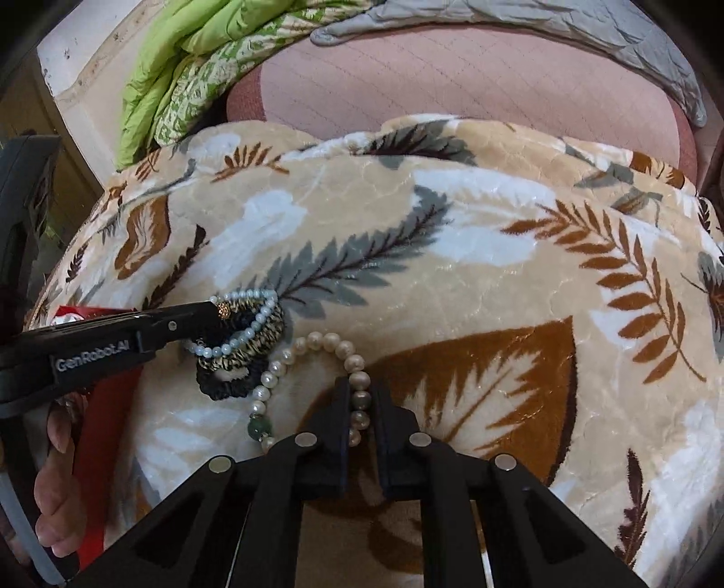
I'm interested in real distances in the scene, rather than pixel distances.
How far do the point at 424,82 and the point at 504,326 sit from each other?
286 mm

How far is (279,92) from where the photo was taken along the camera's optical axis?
26.7 centimetres

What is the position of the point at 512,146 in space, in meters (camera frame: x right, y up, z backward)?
(0.150, 0.161, -0.202)

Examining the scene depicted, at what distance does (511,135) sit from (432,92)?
0.344ft

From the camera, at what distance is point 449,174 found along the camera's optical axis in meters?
0.207

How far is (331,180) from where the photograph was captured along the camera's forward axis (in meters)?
0.222

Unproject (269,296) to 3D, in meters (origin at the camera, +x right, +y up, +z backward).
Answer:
(-0.054, 0.010, -0.166)

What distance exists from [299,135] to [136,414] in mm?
338

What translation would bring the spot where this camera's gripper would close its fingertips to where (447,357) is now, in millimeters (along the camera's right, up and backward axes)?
(44, 14, -5)

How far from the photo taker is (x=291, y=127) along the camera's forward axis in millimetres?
298

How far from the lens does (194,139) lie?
0.308m

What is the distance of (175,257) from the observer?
238mm

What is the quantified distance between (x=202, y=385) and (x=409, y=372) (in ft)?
0.386

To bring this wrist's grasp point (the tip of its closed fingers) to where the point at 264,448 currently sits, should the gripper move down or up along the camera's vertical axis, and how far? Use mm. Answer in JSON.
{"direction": "down", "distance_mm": 29}

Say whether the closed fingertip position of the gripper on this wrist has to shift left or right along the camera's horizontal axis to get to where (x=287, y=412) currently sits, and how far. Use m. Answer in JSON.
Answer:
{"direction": "left", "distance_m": 0.036}

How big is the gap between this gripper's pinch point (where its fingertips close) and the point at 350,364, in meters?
0.013

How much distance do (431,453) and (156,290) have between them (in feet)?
0.895

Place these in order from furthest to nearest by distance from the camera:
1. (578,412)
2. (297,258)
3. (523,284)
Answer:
1. (297,258)
2. (523,284)
3. (578,412)

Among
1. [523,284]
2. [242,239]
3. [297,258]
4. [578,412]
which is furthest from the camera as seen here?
[242,239]

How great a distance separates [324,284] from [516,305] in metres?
0.116

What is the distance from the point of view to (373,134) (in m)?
0.268

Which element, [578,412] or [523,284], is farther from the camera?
[523,284]

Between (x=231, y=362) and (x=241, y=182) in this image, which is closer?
(x=231, y=362)

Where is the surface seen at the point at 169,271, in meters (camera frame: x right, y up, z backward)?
(-0.188, 0.042, -0.230)

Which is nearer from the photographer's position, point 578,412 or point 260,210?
point 578,412

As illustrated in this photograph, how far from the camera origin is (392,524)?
0.317ft

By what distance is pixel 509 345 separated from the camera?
0.424 ft
